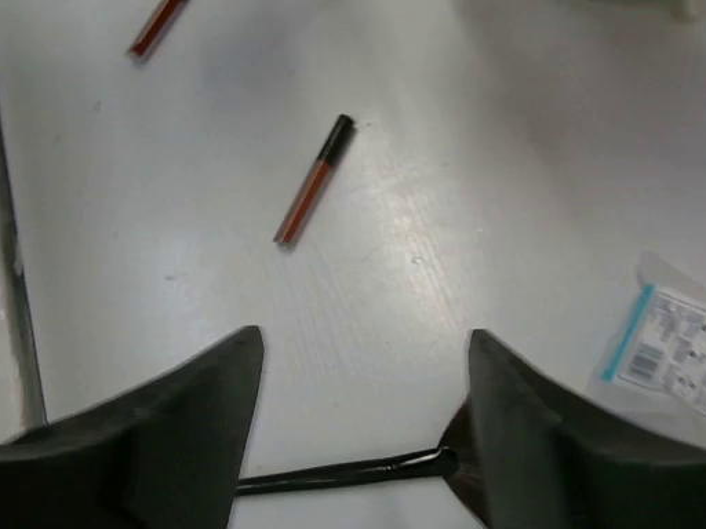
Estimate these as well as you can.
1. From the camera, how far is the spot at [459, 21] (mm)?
399
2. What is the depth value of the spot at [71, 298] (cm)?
40.2
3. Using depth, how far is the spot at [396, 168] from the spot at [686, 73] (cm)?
20.8
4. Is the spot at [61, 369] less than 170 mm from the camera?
no
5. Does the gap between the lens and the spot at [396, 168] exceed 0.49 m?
no
